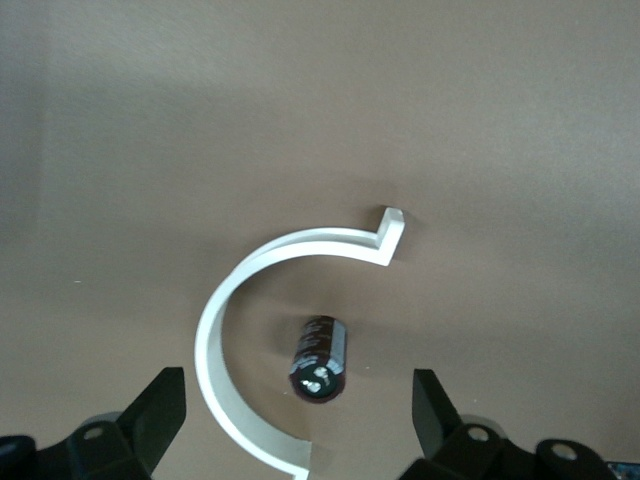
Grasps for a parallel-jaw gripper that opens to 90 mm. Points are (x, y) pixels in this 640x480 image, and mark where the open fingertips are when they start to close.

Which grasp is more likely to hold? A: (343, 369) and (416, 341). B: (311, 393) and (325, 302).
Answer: B

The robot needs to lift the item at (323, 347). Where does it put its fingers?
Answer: [[279, 343], [364, 358]]

